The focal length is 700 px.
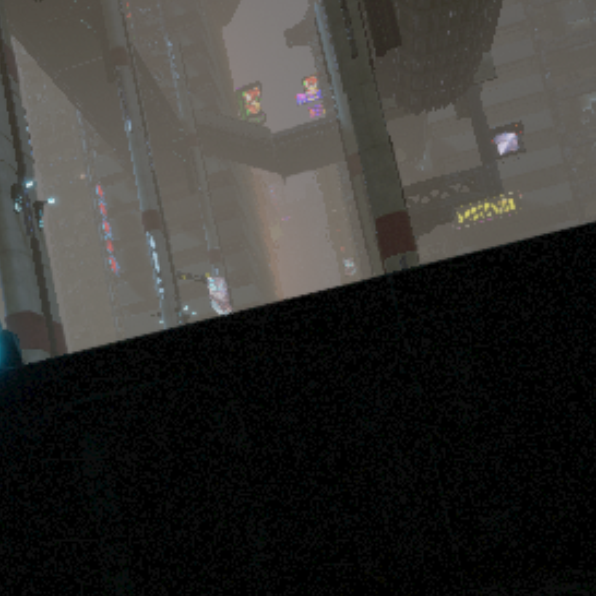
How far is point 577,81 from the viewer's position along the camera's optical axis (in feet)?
197

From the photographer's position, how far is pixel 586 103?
61654mm

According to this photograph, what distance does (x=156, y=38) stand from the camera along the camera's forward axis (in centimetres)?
6877

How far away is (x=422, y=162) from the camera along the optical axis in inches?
2449

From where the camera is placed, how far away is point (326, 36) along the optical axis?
37.6m

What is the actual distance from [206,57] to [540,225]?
106ft

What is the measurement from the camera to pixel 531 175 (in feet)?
190

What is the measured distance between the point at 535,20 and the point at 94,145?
127ft

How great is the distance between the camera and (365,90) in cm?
1941

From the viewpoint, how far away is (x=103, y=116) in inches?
2040

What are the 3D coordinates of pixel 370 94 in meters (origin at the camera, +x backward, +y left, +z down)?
(-19.37, -1.78, -4.98)

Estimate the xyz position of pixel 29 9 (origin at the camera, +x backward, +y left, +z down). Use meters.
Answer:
(-40.73, 14.76, -15.18)

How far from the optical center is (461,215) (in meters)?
57.3

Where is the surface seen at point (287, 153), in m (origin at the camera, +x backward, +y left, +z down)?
(-56.68, 1.02, -10.47)
